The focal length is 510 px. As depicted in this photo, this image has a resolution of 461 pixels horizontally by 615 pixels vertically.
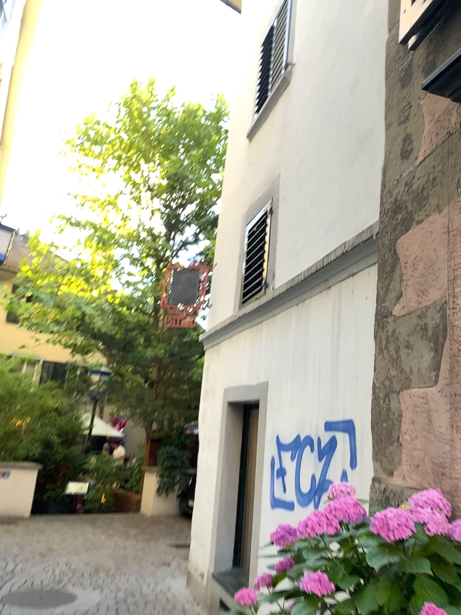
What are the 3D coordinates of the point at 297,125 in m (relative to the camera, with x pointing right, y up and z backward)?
(0.62, 1.61, -4.70)

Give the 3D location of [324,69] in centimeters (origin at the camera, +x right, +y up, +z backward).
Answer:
(78, 190, -422)

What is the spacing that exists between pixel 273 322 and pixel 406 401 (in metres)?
2.56

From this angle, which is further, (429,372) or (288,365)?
(288,365)

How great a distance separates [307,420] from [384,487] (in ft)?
5.17

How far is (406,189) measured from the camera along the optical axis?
2211mm

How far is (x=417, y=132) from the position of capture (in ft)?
7.10

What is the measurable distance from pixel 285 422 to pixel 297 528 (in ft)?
7.95

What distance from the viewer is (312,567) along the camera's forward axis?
1.47m

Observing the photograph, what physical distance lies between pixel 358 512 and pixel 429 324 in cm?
71

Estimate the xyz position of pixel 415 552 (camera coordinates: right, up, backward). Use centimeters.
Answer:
(47, -63, -129)

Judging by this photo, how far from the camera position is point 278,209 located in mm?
4930

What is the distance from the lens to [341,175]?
3586mm

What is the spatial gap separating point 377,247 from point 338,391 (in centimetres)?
113

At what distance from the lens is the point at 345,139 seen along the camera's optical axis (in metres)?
3.61

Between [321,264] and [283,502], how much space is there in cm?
172

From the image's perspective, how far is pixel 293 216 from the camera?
4.44m

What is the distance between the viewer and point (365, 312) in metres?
3.02

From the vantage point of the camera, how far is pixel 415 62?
227 cm
